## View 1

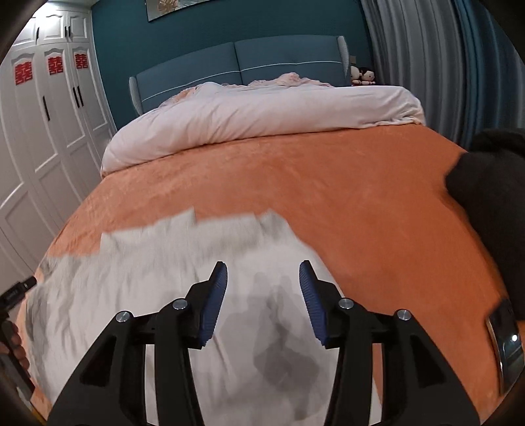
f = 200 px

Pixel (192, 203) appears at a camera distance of 0.466 meters.
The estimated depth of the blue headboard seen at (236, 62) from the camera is 1.301 meters.
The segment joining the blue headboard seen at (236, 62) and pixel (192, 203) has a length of 1.462 meters.
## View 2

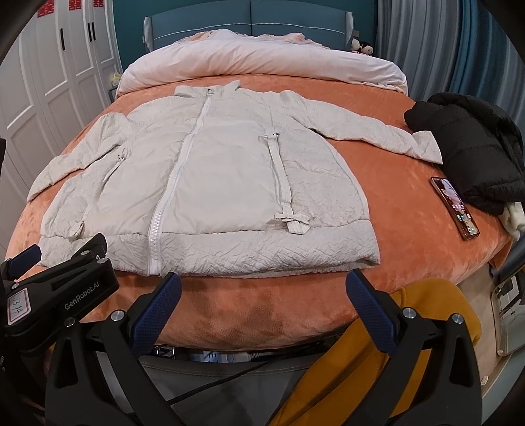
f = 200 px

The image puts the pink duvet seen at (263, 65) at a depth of 0.794 meters.
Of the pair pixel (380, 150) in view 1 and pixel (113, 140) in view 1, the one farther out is pixel (113, 140) in view 1.
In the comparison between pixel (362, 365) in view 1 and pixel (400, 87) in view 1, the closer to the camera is pixel (362, 365) in view 1.
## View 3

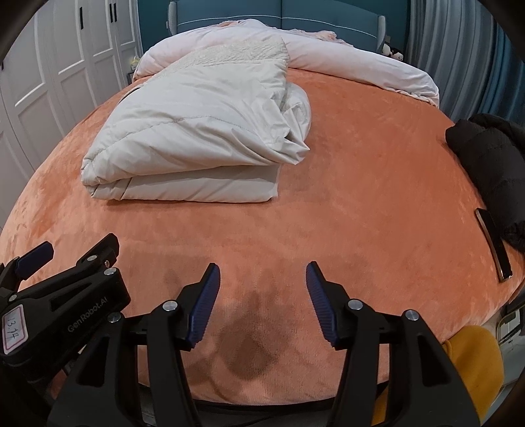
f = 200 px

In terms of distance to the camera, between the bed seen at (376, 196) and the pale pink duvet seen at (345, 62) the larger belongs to the pale pink duvet.
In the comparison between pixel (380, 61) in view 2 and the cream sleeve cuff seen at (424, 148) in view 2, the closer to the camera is the cream sleeve cuff seen at (424, 148) in view 2.
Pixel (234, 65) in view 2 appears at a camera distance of 0.797 meters.
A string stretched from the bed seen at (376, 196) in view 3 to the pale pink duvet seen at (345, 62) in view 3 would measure 0.797 meters.
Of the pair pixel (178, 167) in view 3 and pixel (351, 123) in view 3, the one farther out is pixel (351, 123) in view 3.
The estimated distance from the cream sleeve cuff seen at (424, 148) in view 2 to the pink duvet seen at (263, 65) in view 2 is 0.803 meters.
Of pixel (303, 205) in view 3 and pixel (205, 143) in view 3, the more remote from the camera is pixel (303, 205) in view 3.
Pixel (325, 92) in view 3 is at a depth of 0.516 meters.
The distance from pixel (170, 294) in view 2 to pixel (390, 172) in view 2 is 0.413 meters.
